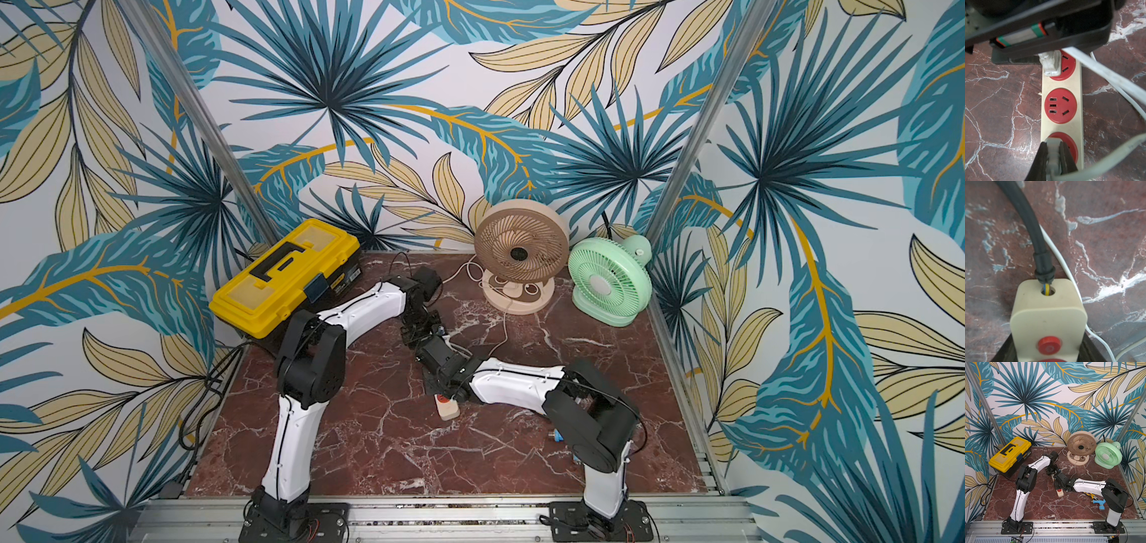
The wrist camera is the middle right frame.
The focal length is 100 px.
Relative to where the gripper currently aims, the power strip @ (1048, 322) lies 0.1 centimetres to the right and 3.4 centimetres up.
The camera is separated from the power strip @ (1048, 322) by 6.1 centimetres.
